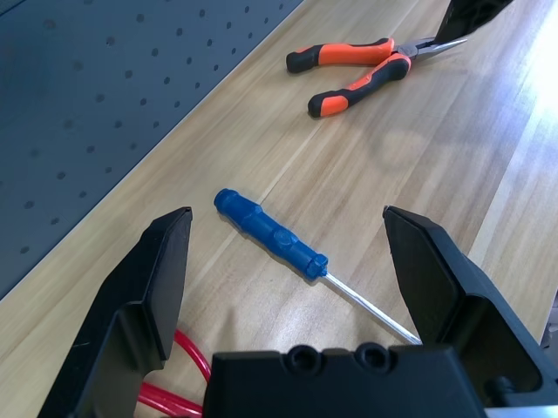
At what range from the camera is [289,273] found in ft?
0.74

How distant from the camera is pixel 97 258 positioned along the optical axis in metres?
0.23

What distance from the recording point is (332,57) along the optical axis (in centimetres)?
29.0

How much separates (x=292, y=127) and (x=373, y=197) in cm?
8.7

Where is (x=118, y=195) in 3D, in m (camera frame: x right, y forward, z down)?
(-0.113, 0.242, -0.011)

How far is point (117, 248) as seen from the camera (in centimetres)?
23.6

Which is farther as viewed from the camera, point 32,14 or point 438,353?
point 32,14

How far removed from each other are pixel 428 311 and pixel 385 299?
0.12 meters

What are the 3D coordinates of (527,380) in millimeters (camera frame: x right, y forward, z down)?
(49, 68, 34)

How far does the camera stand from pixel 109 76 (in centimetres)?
18.4

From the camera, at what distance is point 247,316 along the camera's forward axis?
21.5 cm

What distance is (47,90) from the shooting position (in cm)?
16.1

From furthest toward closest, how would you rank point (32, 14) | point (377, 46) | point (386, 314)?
point (377, 46) > point (386, 314) > point (32, 14)

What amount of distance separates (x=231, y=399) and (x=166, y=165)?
227mm

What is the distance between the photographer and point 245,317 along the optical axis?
215 millimetres

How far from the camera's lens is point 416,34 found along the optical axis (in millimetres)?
319

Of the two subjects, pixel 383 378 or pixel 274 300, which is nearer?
pixel 383 378

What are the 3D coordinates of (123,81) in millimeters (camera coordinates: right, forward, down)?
(-87, 192, -73)

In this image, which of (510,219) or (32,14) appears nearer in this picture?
(32,14)

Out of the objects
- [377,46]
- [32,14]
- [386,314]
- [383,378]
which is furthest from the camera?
[377,46]

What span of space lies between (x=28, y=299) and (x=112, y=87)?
14.3 cm

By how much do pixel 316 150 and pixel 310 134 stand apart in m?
0.02

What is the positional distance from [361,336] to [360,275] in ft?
0.12
